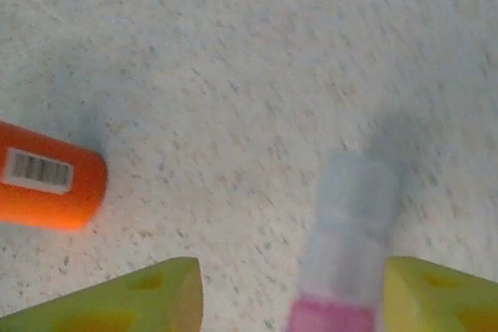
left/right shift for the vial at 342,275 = 2.1 cm to the right.
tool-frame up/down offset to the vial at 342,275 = 7.3 cm down.
